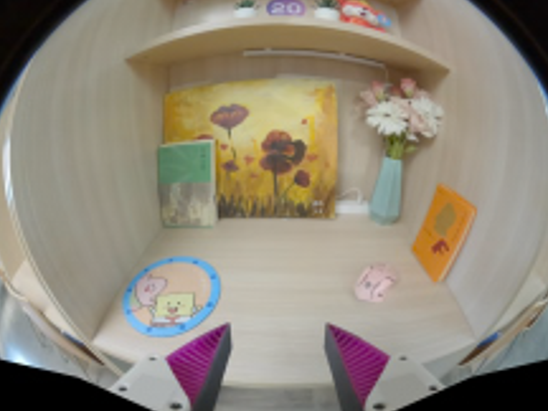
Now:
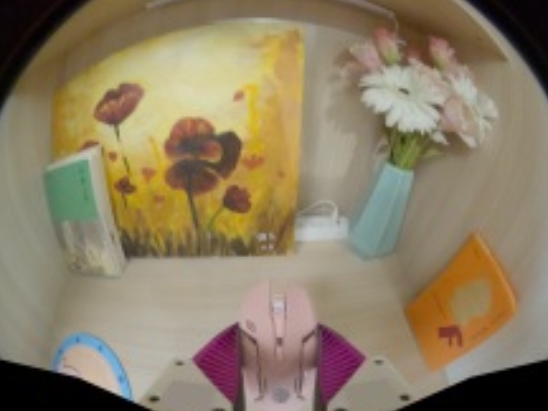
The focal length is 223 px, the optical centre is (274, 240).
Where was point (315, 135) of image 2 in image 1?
[345, 147]
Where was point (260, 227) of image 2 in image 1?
[314, 196]
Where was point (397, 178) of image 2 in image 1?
[392, 165]
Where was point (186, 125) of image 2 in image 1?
[275, 134]
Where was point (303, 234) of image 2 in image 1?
[340, 209]
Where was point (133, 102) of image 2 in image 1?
[242, 117]
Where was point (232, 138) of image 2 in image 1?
[301, 143]
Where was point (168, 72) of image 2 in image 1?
[264, 103]
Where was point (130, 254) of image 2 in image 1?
[222, 214]
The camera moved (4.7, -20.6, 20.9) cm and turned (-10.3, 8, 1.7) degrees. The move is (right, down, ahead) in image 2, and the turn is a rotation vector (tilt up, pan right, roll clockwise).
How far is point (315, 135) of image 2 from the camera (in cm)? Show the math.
In image 1: (345, 147)
Lens distortion: too large to triangulate
Depth ≈ 36.7 cm
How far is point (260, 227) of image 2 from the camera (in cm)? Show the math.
In image 1: (314, 196)
Lens distortion: small
With the camera's turn undone = (314, 196) rotated by (10.3, -8, -1.7) degrees = (282, 153)
Shift in y = 153 - 227 = -74 px
Pixels from centre = 153 - 240 = -87 px
Depth = (focal length · move down - pixels from centre · move ahead) / shift = (223 · (-20.6) - (-87) · 20.9) / (-74) = (-4593.8 - (-1818.3)) / (-74) = -2775.5 / (-74) = 37.5 cm
